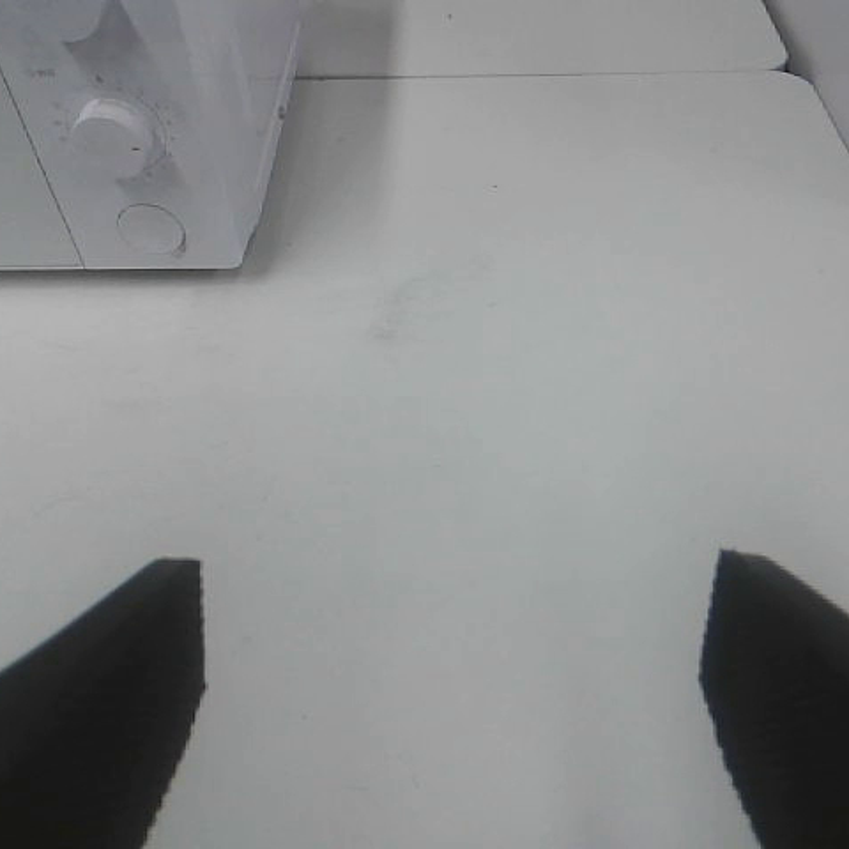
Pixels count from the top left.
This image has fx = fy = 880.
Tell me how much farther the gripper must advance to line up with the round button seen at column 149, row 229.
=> About 40.2 cm
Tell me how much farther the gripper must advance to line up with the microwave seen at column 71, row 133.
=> About 35.6 cm
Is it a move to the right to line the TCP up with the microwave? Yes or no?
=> No
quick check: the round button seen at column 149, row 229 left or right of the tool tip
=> Left
